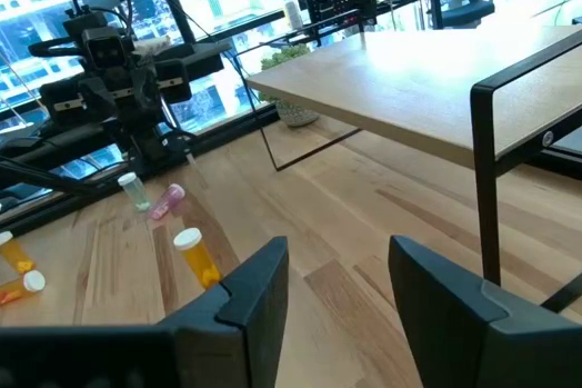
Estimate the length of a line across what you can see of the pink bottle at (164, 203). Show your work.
Real size ≈ 6.5 cm
Edges: (151, 217), (181, 187)
Size in the image = √((181 − 151)² + (217 − 187)²) = 42 px
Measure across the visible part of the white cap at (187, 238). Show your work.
Real size ≈ 2.7 cm
Edges: (175, 245), (200, 232)
Size in the image = √((200 − 175)² + (245 − 232)²) = 28 px
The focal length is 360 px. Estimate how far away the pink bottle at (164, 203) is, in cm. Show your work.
Depth = focal length × real size / size in the image = 360 × 6.5 / 42 = 55.7 cm
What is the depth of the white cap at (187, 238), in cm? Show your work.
Depth = focal length × real size / size in the image = 360 × 2.7 / 28 = 34.7 cm
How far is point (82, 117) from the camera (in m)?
0.505
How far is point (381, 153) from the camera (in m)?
0.508
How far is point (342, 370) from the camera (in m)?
0.252
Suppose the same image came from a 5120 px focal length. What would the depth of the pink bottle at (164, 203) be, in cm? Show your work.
Depth = focal length × real size / size in the image = 5120 × 6.5 / 42 = 792.4 cm
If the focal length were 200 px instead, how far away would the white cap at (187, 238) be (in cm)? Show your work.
Depth = focal length × real size / size in the image = 200 × 2.7 / 28 = 19.3 cm
